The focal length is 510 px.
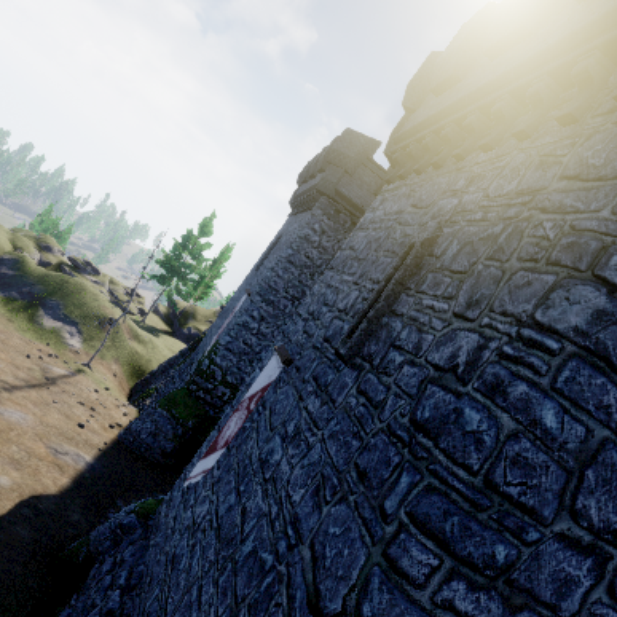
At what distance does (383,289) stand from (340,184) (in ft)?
51.9

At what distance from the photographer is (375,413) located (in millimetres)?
6213

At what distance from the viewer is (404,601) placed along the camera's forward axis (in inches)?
173

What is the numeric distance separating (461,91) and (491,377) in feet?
25.4

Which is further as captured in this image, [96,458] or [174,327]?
[174,327]

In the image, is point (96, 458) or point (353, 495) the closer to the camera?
point (353, 495)

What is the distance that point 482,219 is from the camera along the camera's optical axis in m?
6.86

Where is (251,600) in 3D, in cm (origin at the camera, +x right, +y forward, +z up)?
(-65, 616, -341)

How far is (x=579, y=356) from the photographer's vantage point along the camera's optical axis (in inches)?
171

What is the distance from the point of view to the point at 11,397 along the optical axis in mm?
20586

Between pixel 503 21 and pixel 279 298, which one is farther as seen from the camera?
pixel 279 298

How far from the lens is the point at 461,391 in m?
4.92

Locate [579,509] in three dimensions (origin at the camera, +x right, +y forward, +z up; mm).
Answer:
(2424, 4511, -1780)

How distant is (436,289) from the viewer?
6.82 meters

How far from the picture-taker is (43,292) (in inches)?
1341

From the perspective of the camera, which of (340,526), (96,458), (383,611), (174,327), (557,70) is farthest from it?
(174,327)

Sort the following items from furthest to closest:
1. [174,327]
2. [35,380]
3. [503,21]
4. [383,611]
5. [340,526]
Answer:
[174,327]
[35,380]
[503,21]
[340,526]
[383,611]

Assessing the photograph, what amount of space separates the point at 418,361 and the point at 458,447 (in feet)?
5.31

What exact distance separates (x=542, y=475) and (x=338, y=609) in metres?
2.16

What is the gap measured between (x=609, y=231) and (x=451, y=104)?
6645mm

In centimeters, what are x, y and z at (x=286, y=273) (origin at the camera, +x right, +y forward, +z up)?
(-97, 2383, 168)

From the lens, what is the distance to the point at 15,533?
1402 centimetres

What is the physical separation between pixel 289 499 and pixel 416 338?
274 cm
